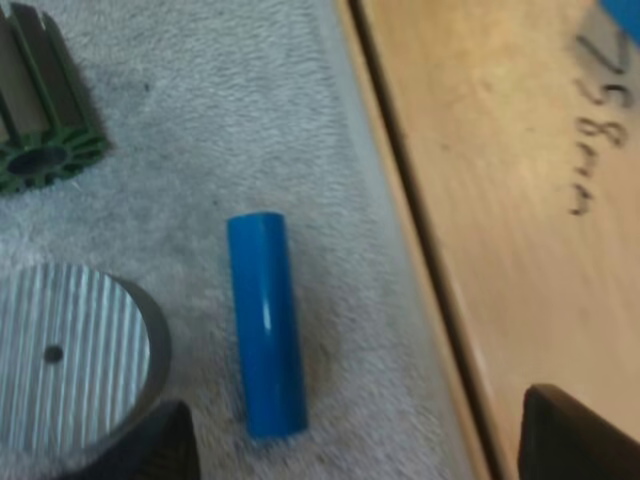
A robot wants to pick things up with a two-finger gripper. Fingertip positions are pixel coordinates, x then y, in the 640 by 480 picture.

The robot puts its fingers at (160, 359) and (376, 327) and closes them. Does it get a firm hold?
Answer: No

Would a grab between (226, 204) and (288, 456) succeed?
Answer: Yes

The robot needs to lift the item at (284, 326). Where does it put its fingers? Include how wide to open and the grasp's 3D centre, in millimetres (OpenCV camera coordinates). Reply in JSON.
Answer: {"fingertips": [[213, 328], [321, 313]], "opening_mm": 32, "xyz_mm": [-19, 21, 182]}

